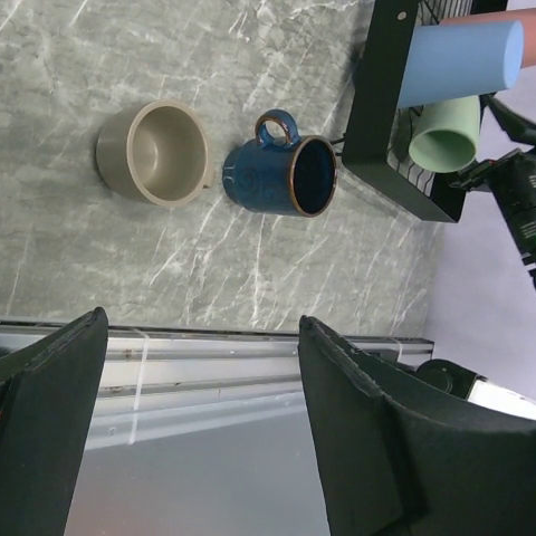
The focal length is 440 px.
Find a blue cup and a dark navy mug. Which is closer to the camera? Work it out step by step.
Blue cup: at (468, 60), depth: about 41.2 cm
Dark navy mug: at (284, 178), depth: about 32.8 cm
Comparison: 32.8 < 41.2
Answer: dark navy mug
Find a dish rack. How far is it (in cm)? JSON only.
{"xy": [381, 128], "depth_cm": 43.0}
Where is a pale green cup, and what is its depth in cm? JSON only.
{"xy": [446, 140], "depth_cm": 55.9}
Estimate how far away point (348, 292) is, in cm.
57.9
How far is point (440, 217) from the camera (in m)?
0.609
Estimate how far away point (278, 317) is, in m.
0.478
